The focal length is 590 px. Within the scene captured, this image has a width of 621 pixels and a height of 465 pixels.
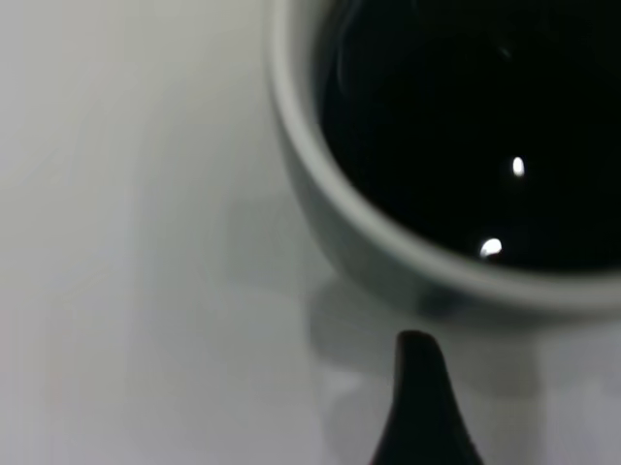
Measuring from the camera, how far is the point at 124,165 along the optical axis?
213 mm

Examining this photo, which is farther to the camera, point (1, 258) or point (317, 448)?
point (1, 258)

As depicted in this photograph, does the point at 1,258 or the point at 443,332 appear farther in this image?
the point at 1,258

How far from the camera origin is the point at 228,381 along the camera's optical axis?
7.70 inches

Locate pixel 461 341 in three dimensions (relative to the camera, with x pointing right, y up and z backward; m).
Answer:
(0.044, -0.032, -0.184)

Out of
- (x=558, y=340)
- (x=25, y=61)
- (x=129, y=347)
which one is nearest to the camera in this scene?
(x=558, y=340)

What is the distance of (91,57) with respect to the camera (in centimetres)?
22.1

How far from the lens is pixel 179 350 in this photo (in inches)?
7.88

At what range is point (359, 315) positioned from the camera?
0.624 feet

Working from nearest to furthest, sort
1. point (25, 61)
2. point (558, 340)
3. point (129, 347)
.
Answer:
point (558, 340), point (129, 347), point (25, 61)

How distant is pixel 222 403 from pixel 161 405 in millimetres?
21

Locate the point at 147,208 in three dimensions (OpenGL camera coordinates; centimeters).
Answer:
(-6.0, 1.1, -20.9)

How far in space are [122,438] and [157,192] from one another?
0.276 ft

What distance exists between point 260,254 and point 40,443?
0.326ft

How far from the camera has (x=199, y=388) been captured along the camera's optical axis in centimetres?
19.7

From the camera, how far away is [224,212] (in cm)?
20.3

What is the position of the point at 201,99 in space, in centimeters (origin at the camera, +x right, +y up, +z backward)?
(-4.1, 5.0, -21.0)

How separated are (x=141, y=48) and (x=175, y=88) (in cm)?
2.1

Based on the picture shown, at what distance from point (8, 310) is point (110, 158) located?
0.065 meters

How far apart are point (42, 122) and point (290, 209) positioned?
10.1 centimetres

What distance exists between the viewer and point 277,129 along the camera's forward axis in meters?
0.200

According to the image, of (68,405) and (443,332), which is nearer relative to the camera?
(443,332)

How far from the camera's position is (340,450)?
0.186 metres
